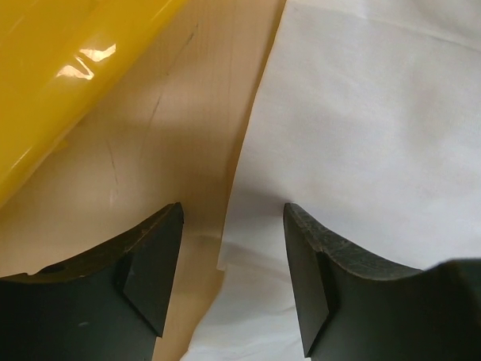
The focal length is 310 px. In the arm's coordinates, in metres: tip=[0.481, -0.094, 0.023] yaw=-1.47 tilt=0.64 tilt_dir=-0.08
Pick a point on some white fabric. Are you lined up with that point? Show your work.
White fabric: at (372, 130)
Spot straight below the gripper: (232, 208)
Error right in the picture ≈ 0.063 m
Error up in the picture ≈ 0.038 m
Picture right, in the arm's axes = (cos(yaw), sin(yaw)) = (cos(-1.47), sin(-1.47)) = (0.101, -0.995)
Picture up, in the arm's axes = (-sin(yaw), cos(yaw)) = (0.995, 0.101)
Move = error right × picture right + error up × picture up = 0.063 × (0.101, -0.995) + 0.038 × (0.995, 0.101) = (0.044, -0.059) m
Target = tip + move = (0.481, -0.094) + (0.044, -0.059) = (0.525, -0.153) m
Length of the move = √(0.044² + (-0.059)²) = 0.074 m
Lined up (within 0.02 m)? 0.074 ≥ 0.02, so no
